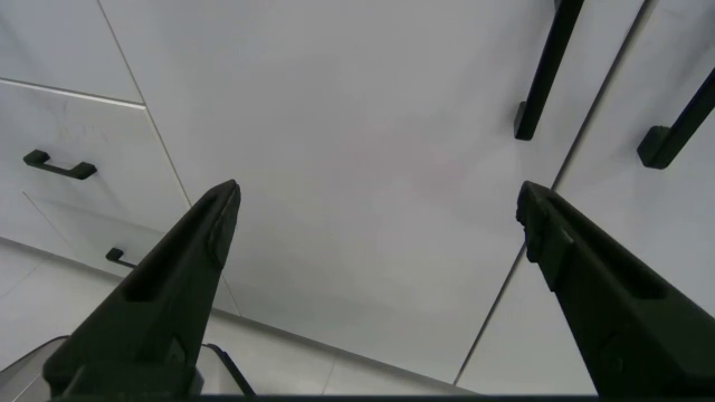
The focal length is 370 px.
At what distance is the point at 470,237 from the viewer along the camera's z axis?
0.346 m

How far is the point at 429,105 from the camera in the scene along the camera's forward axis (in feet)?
0.876

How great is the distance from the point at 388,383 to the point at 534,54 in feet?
1.948

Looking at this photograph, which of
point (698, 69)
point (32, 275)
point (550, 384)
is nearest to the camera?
point (698, 69)

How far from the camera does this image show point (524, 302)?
38.3cm

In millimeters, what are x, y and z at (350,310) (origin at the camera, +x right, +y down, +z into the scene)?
(-6, 152, 512)

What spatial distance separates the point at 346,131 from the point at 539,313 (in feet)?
0.933

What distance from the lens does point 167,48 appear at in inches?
11.95

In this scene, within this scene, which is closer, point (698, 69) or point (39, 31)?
point (698, 69)

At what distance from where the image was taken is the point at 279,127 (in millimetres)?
327

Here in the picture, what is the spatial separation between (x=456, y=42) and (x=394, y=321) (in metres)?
0.370

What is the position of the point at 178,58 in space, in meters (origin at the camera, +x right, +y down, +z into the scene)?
(-0.151, -0.124, 0.308)

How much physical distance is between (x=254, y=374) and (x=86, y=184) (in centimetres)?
42.7

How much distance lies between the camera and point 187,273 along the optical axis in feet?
0.280

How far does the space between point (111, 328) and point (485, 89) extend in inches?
9.67

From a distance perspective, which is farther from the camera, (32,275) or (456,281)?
(32,275)

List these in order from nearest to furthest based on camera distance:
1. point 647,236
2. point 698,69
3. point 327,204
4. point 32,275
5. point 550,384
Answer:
point 698,69
point 647,236
point 327,204
point 550,384
point 32,275

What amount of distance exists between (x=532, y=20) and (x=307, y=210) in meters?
0.267

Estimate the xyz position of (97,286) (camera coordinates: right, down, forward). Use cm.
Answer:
(-58.3, 18.8, 81.7)

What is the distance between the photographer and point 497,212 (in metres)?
0.318

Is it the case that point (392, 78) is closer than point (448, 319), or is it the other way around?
point (392, 78)

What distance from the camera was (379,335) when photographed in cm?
53.1

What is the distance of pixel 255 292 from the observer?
57.4 cm
